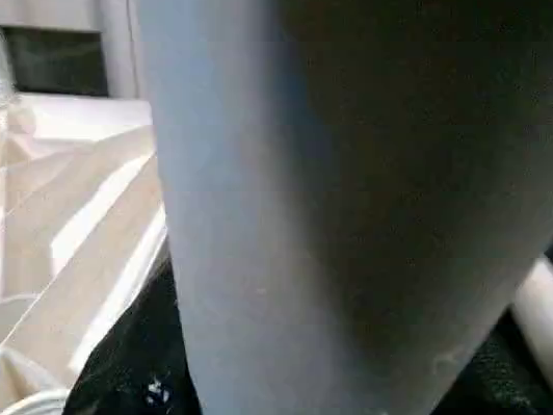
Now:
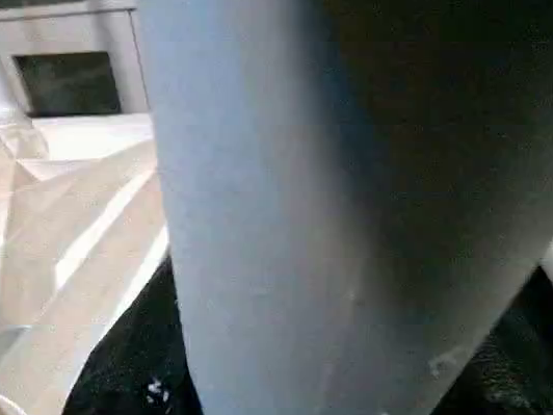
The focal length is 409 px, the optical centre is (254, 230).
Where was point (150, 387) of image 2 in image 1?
on the gripper
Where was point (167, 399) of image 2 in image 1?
on the gripper
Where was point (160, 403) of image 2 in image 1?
on the gripper
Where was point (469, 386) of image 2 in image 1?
on the gripper
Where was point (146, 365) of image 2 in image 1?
on the gripper
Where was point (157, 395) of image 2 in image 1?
on the gripper
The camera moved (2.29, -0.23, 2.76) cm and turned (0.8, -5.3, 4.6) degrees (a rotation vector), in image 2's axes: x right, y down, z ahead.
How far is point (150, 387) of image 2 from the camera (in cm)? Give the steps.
In image 1: it moves with the camera, so can't triangulate
Estimated depth ≈ 6.9 cm
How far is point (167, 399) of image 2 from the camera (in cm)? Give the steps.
In image 1: it moves with the camera, so can't triangulate
Estimated depth ≈ 7.0 cm
